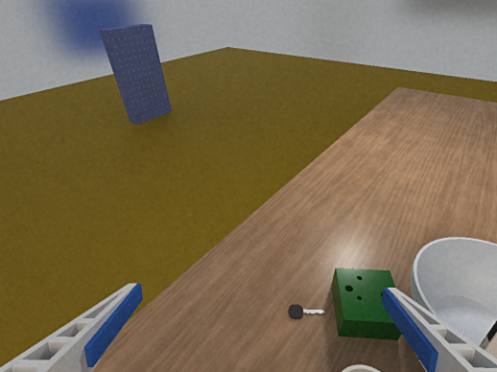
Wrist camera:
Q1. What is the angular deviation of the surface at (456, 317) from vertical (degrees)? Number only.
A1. 90

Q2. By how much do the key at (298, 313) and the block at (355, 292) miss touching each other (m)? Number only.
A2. 0.015

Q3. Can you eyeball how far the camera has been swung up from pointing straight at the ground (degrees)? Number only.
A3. 54

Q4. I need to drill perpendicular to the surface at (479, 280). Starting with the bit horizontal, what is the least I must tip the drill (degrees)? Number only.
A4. 45

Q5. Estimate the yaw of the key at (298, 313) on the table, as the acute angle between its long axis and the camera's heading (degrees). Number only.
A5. 84

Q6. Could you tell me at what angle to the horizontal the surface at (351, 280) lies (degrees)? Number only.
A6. 1

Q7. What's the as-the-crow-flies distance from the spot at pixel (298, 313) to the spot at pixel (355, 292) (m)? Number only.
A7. 0.086

